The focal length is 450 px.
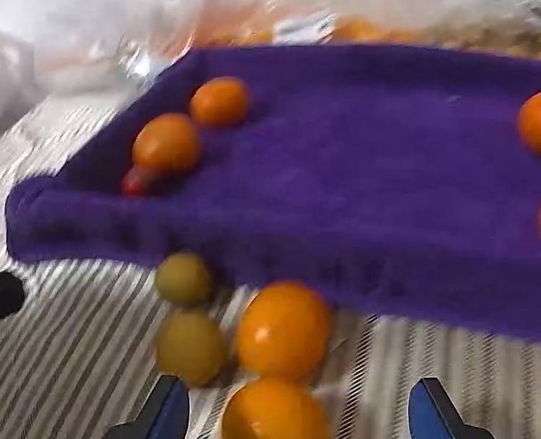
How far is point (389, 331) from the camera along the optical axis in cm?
16.3

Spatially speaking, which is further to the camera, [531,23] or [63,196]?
[531,23]

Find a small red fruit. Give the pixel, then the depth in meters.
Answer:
[137,179], 0.240 meters

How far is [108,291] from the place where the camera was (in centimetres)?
20.9

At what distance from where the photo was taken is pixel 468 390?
13.7 centimetres

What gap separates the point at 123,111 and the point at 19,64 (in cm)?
41.0

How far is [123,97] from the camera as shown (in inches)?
15.99

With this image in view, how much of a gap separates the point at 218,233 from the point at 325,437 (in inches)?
3.56

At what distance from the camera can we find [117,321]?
0.630ft

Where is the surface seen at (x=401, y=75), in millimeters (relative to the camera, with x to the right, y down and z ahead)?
(92, -106, 300)

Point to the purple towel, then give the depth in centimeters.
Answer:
[382,185], 22.5 centimeters

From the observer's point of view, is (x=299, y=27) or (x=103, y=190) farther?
(x=299, y=27)

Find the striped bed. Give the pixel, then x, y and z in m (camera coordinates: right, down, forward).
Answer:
(536,411), at (0.092, 0.065, 0.124)

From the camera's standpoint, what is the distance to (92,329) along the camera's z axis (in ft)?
0.624

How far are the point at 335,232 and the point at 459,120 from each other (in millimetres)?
162

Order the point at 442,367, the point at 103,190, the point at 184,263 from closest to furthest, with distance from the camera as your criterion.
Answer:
the point at 442,367
the point at 184,263
the point at 103,190

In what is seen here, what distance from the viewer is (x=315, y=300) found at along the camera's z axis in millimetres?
154

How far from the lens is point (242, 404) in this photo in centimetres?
11.8

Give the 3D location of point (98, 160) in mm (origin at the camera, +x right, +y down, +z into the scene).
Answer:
(-103, -37, 253)

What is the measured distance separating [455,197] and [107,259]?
179 mm
